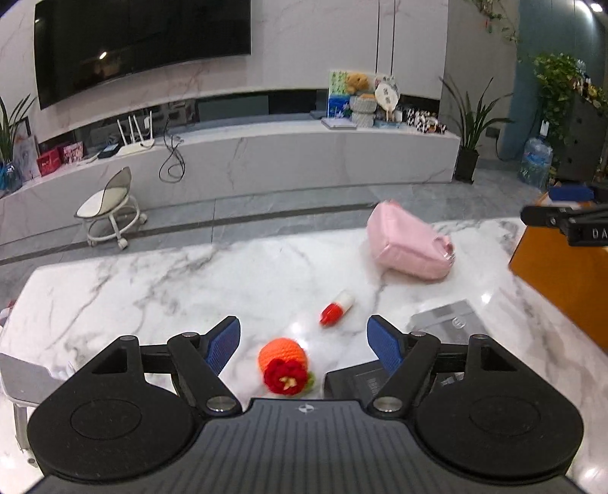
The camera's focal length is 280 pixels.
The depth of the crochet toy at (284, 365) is 7.8 inches.
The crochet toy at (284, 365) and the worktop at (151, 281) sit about 9.1 inches from each other.
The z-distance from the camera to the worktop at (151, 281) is 12.9 inches.
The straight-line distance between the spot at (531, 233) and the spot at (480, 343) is 13.4 inches.
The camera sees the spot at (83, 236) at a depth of 43.3 inches.
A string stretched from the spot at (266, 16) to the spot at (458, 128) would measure 56.2 inches.
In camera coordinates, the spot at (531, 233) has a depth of 11.9 inches.
